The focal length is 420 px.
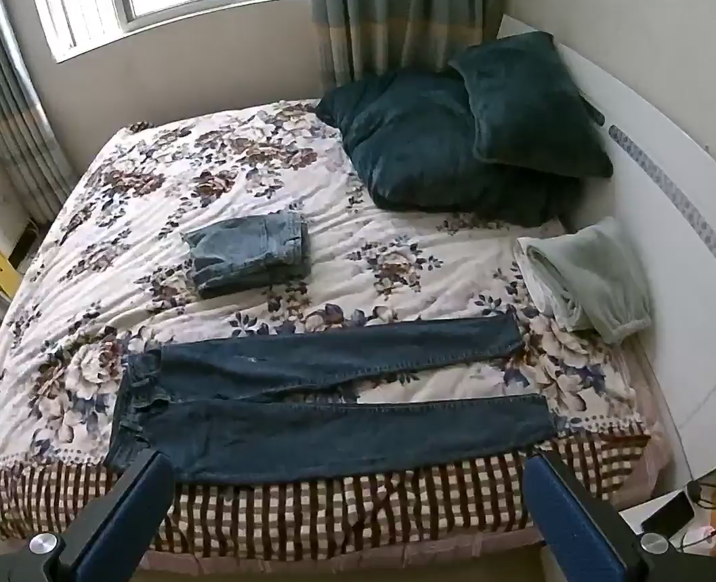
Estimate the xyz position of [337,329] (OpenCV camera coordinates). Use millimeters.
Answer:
(-47, 86, 924)

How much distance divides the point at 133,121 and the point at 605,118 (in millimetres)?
2227

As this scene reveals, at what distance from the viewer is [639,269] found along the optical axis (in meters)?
0.865

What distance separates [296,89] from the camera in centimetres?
195.9

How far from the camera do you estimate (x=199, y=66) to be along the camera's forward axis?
178.5 centimetres

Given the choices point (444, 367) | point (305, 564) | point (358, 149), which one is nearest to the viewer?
point (305, 564)

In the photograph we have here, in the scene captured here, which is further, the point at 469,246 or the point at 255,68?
the point at 255,68

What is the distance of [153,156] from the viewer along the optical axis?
1.516 metres

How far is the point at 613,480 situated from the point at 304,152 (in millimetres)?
1359

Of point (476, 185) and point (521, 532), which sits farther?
point (476, 185)

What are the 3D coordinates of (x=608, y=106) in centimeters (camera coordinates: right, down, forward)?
(72.9, -55.5, 97.0)

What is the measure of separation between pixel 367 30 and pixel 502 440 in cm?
178.0

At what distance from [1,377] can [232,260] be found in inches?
31.17

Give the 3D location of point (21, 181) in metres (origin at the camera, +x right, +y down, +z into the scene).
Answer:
(-2.059, -0.738, 1.884)

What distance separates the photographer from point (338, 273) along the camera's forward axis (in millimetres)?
1045

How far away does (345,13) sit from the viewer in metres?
1.578

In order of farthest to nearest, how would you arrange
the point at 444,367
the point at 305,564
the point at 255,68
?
the point at 255,68 > the point at 444,367 > the point at 305,564

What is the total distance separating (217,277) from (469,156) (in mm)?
742

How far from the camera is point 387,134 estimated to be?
120.8cm

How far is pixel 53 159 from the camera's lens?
1.859 m

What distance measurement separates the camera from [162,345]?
906 millimetres

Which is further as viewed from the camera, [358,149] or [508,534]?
[358,149]

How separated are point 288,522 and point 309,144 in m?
1.260
